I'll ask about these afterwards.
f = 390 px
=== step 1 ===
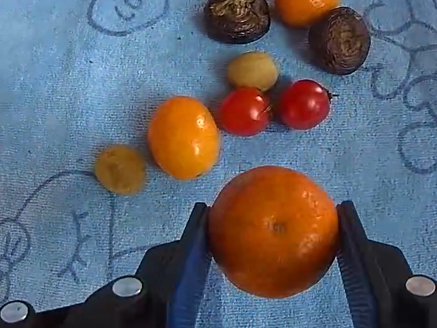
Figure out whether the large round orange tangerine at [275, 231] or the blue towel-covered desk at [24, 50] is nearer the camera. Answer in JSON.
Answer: {"result": "large round orange tangerine"}
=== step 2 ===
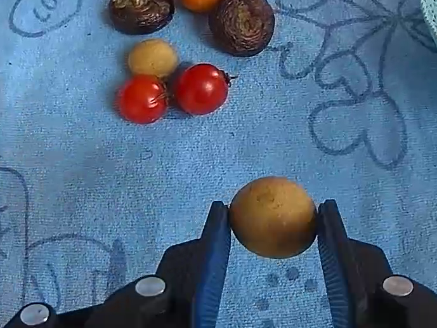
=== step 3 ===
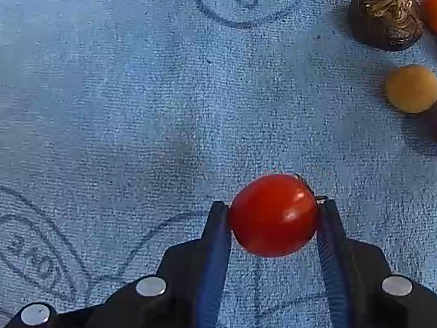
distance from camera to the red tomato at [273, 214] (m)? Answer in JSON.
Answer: {"result_m": 0.113}
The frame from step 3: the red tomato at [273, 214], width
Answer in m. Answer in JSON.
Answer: {"result_m": 0.028}
